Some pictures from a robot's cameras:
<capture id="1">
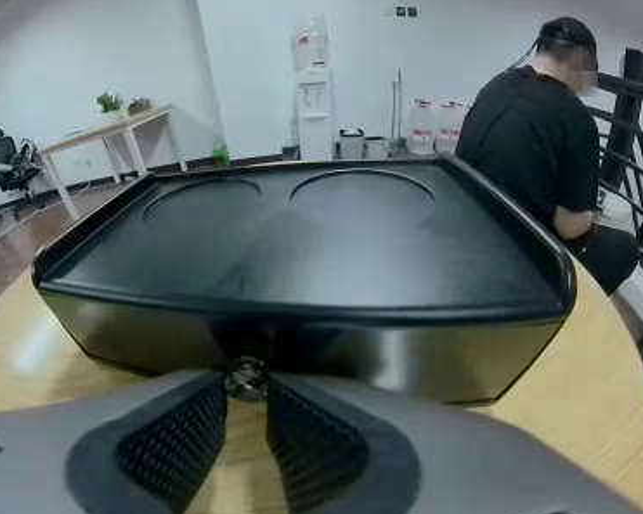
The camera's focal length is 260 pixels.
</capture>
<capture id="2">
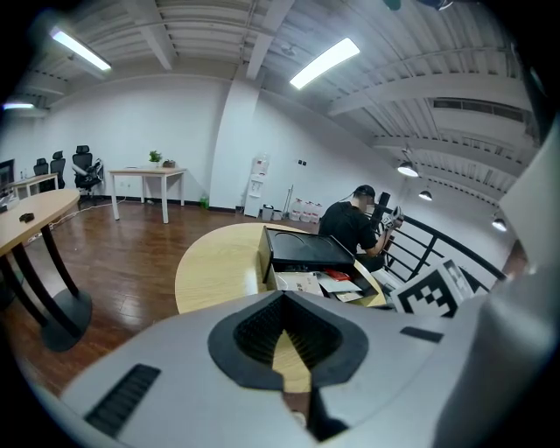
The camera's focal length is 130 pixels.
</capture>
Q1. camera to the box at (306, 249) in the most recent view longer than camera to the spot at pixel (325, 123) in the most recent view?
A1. no

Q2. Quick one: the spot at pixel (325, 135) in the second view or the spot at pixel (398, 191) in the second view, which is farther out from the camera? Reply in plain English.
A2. Of the spot at pixel (398, 191) in the second view and the spot at pixel (325, 135) in the second view, the more remote from the camera is the spot at pixel (398, 191) in the second view.

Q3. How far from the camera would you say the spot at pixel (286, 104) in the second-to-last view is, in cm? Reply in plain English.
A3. The picture puts the spot at pixel (286, 104) in the second-to-last view at a depth of 227 cm.

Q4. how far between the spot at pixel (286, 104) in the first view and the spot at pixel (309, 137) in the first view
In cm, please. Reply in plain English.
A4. The Euclidean distance from the spot at pixel (286, 104) in the first view to the spot at pixel (309, 137) in the first view measures 42 cm.

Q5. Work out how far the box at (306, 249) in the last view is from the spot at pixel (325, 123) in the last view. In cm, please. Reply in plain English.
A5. distance from the box at (306, 249) in the last view to the spot at pixel (325, 123) in the last view is roughly 343 cm

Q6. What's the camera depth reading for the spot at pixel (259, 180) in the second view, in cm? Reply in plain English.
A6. Seen from the camera, the spot at pixel (259, 180) in the second view lies at a depth of 241 cm.

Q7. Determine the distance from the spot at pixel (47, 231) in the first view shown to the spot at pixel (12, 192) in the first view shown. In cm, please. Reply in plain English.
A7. The 3D distance between the spot at pixel (47, 231) in the first view shown and the spot at pixel (12, 192) in the first view shown comes to 187 cm.

